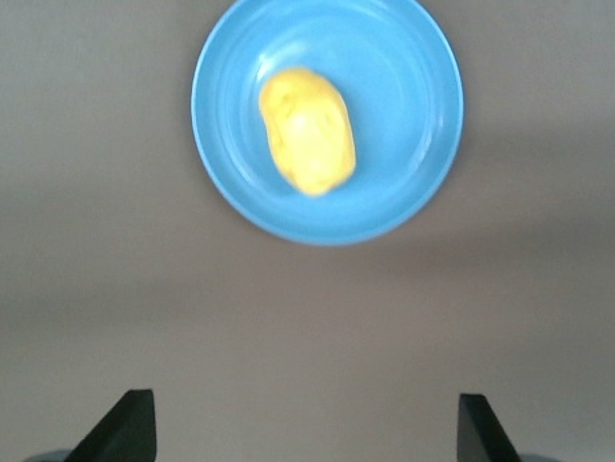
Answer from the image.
**Euclidean distance, fingertips → the blue plate seen at 339,22? Roughly is fine. Answer in a sentence.**
The distance separating the blue plate seen at 339,22 from the fingertips is 294 mm.

